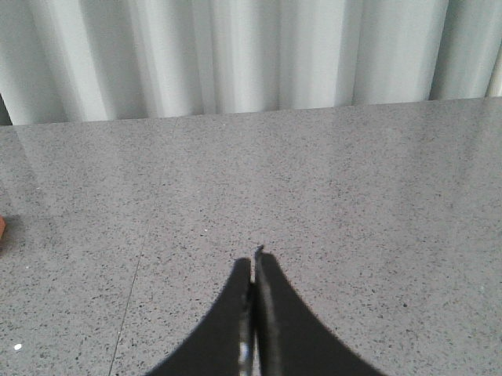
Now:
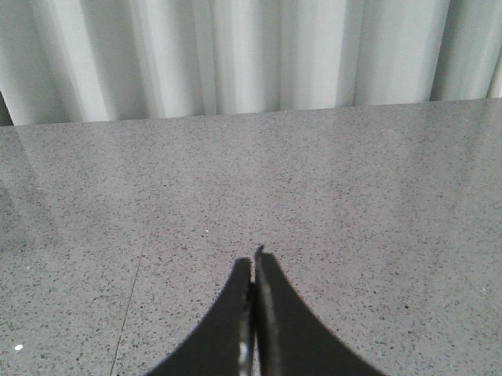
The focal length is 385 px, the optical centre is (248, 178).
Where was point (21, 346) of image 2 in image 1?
[20, 345]
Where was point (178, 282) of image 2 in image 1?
[177, 281]
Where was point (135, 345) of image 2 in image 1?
[134, 344]
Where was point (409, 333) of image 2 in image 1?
[407, 331]
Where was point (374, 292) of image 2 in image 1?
[373, 291]
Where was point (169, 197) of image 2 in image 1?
[168, 196]
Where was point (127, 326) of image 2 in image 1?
[126, 325]
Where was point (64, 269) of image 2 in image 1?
[63, 269]
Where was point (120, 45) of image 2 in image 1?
[119, 44]
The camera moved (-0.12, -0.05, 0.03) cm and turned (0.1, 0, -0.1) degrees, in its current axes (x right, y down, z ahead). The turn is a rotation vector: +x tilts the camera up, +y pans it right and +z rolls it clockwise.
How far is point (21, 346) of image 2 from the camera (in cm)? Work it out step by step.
Match in image 1: (20, 345)
Lens distortion: small
Corrected for the turn = (20, 345) rotated by (-0.1, 0, 0.1) degrees = (20, 345)
Disparity in x = 20 - 21 = -1 px, too small to triangulate
Estimated depth ≈ 30.9 cm
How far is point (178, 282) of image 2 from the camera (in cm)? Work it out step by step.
Match in image 1: (177, 281)
Lens distortion: small
Corrected for the turn = (177, 281) rotated by (-0.1, 0, 0.1) degrees = (177, 282)
Disparity in x = 177 - 178 = -1 px, too small to triangulate
Estimated depth ≈ 35.7 cm
